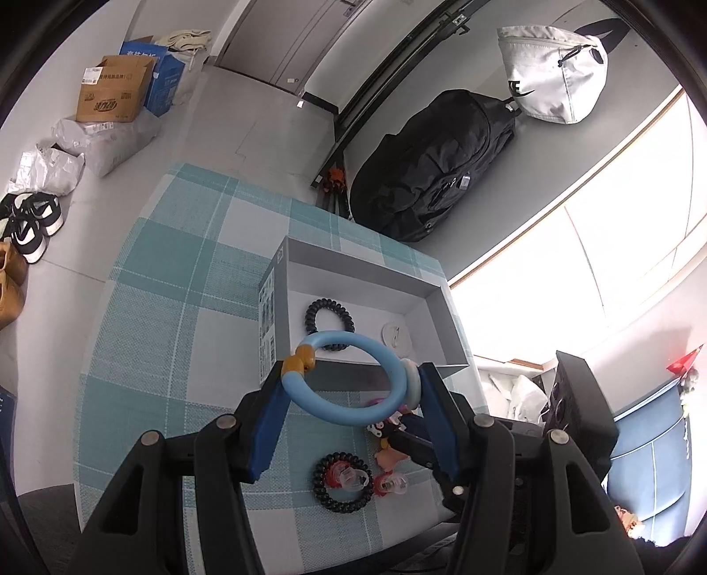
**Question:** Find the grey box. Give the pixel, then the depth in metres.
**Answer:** column 274, row 322, 0.179m

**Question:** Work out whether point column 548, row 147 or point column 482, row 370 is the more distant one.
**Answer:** Point column 482, row 370

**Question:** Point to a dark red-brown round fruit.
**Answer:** No dark red-brown round fruit in view

